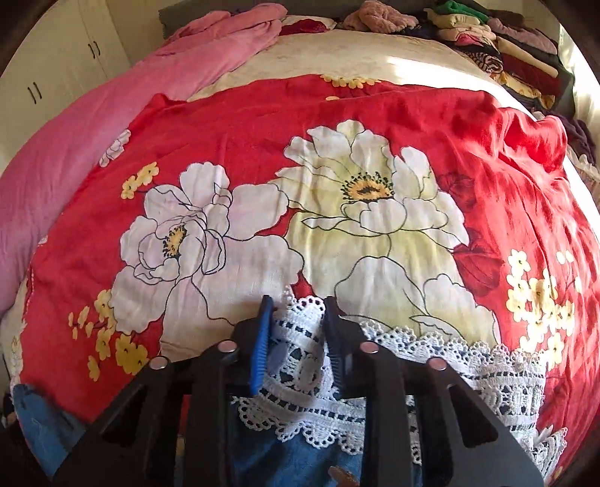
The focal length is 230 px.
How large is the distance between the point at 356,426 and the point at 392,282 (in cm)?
8.2

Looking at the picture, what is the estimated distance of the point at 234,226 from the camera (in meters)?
0.15

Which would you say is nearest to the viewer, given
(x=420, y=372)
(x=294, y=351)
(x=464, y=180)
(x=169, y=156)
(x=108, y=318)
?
(x=420, y=372)

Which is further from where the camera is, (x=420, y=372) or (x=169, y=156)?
(x=169, y=156)

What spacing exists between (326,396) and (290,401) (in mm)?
17

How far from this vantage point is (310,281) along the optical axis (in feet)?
0.42

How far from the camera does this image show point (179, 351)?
11.5 cm

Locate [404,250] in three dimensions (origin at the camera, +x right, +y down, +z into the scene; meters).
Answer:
(0.066, 0.002, 0.133)

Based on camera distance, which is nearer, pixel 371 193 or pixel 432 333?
pixel 432 333

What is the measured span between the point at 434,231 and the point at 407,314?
0.06m

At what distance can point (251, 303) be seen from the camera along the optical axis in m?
0.12

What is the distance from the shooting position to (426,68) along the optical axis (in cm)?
38.4

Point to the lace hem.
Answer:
(469, 375)

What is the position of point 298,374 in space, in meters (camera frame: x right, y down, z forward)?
(0.000, 0.062, 0.100)

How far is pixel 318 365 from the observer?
0.10 meters

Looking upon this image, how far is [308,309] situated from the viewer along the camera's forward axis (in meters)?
0.11

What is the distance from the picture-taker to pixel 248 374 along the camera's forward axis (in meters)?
0.07

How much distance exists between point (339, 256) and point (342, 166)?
0.255 ft
